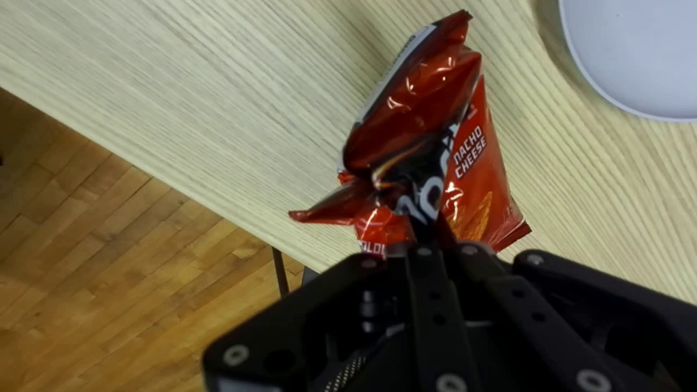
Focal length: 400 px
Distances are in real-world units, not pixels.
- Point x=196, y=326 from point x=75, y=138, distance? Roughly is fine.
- Approx. 87 centimetres
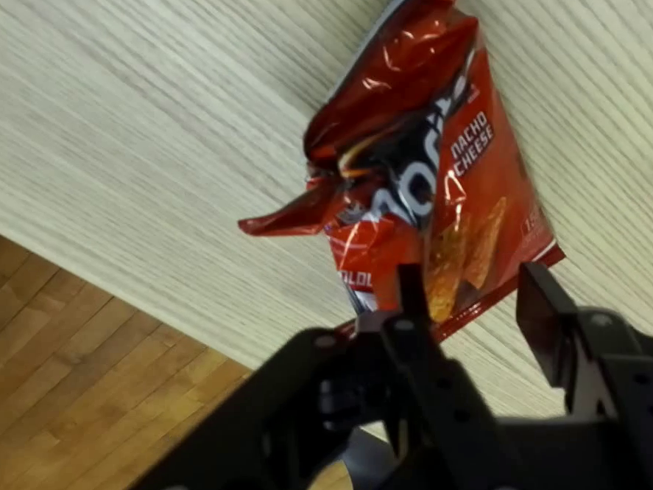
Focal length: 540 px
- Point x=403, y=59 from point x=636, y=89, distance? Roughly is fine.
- Approx. 11 centimetres
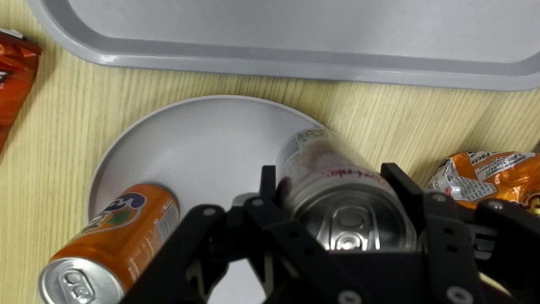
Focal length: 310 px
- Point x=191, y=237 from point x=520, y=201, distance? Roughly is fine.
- Approx. 24 centimetres
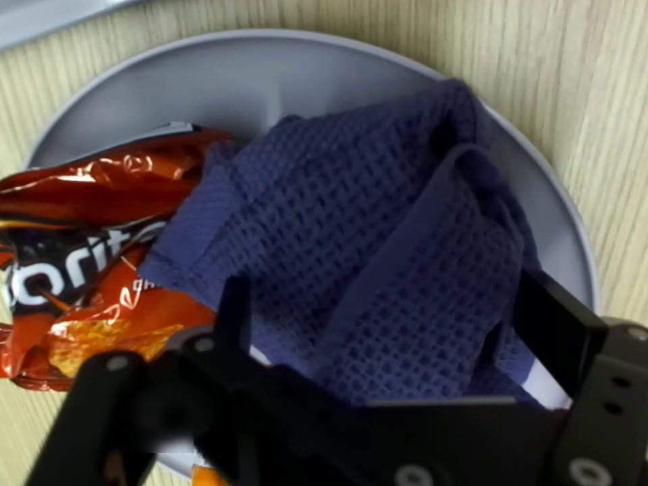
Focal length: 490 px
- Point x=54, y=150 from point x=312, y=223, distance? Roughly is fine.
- Approx. 13 centimetres
